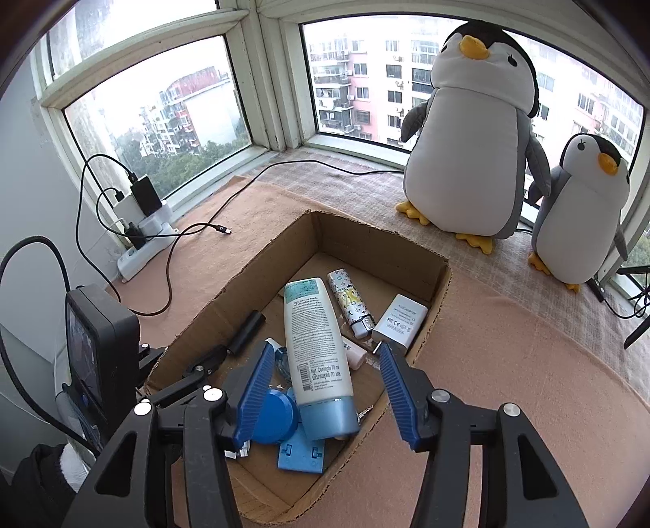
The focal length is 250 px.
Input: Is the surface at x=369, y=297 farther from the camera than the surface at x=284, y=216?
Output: no
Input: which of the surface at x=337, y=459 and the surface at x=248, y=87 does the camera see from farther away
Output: the surface at x=248, y=87
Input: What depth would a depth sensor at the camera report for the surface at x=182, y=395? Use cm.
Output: approximately 16.2 centimetres
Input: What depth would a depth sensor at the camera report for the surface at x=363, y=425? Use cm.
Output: approximately 17.3 centimetres
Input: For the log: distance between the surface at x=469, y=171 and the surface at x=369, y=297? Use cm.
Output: approximately 19.2 centimetres
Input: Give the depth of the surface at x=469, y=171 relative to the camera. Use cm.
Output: approximately 24.0 centimetres
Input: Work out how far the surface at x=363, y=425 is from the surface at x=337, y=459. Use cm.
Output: approximately 3.5 centimetres
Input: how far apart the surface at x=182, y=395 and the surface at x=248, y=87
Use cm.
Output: approximately 57.2 centimetres
